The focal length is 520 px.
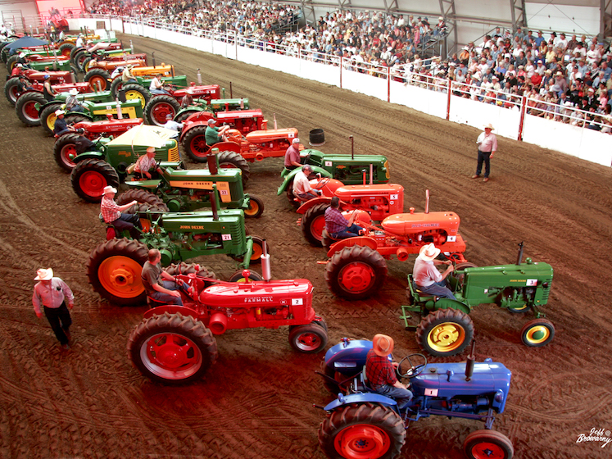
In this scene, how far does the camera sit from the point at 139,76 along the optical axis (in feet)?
57.4

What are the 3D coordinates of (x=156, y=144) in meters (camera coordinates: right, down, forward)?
(-2.66, -1.50, 9.18)

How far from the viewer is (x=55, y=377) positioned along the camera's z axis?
598cm

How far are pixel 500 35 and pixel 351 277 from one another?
46.8 ft

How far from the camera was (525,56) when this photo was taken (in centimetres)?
1541

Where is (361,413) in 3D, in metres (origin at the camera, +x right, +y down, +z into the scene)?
(0.47, 1.56, 4.42)

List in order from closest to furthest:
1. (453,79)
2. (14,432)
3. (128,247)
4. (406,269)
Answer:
(14,432), (128,247), (406,269), (453,79)

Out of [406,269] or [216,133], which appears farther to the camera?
[216,133]

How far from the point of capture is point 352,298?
7.18 m

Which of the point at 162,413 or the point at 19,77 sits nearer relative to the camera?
the point at 162,413

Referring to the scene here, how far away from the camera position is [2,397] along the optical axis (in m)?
5.72

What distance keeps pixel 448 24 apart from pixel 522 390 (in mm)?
17976

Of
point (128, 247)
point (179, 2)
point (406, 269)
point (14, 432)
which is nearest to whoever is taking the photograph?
point (14, 432)

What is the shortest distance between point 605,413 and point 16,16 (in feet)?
168

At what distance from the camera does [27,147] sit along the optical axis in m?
14.0

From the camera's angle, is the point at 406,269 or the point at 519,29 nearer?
the point at 406,269

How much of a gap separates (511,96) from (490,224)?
5.93 meters

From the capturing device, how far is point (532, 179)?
1103 centimetres

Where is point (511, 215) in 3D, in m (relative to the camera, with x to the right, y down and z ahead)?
(3.77, -0.26, 9.58)

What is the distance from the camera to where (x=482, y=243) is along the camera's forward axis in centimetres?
862

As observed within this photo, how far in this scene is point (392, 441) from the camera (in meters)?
4.52

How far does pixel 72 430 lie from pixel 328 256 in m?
3.96

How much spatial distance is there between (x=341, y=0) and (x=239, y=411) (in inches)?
961
